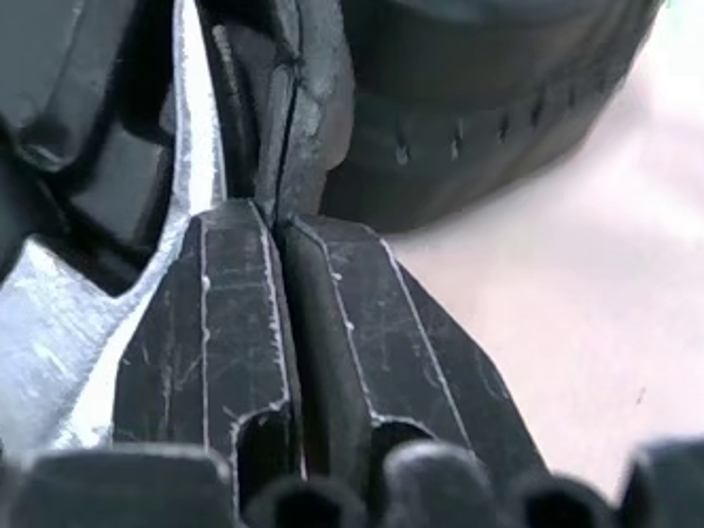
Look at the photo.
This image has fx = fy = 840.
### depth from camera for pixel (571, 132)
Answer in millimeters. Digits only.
363

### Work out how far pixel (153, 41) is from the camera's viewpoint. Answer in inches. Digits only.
5.4

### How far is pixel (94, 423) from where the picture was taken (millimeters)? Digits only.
117

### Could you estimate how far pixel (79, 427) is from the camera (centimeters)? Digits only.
11.8

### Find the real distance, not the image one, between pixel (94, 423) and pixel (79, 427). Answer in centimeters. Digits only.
0.3

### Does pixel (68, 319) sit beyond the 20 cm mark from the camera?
No.

